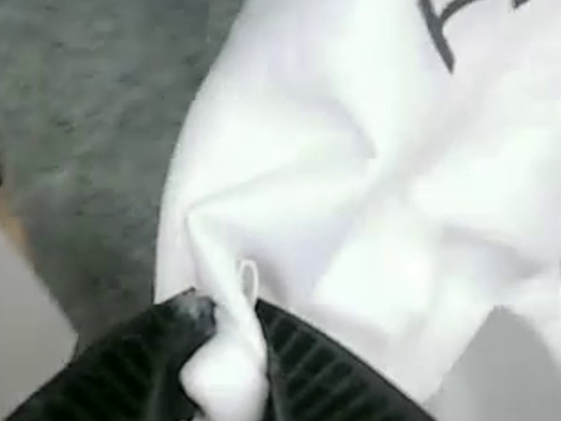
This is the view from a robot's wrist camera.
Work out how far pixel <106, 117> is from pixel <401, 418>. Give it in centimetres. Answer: 11.8cm
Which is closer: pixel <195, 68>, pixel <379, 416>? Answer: Pixel <379, 416>
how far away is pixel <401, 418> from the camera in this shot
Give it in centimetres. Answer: 10.2cm
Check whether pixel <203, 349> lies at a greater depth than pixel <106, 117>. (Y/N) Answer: N
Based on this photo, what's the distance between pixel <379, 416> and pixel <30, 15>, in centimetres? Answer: 12.6cm
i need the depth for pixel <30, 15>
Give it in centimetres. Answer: 18.4cm
